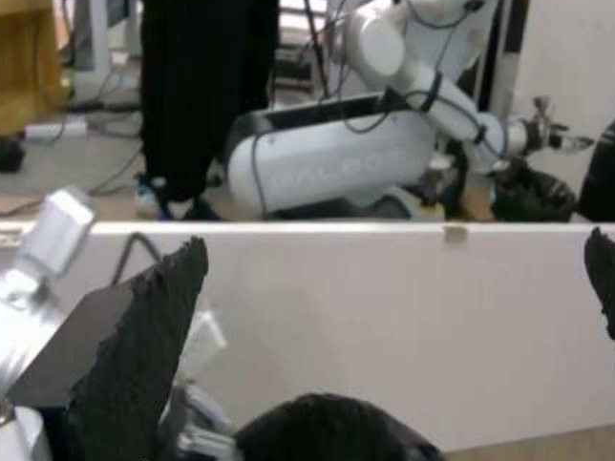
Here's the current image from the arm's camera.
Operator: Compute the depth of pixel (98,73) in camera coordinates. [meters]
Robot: 3.05
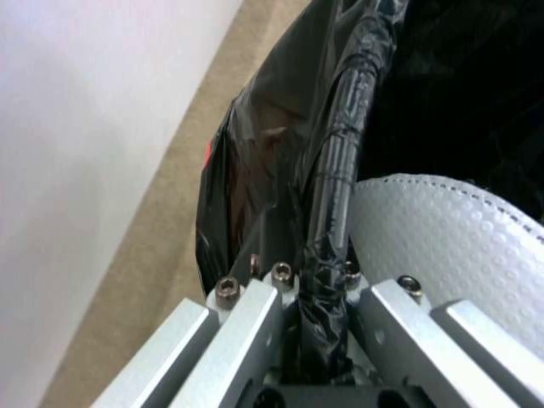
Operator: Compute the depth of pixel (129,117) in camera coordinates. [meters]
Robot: 0.46
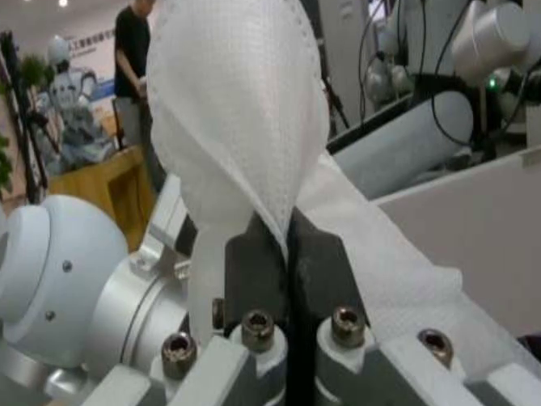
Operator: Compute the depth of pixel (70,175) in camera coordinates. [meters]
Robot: 2.30
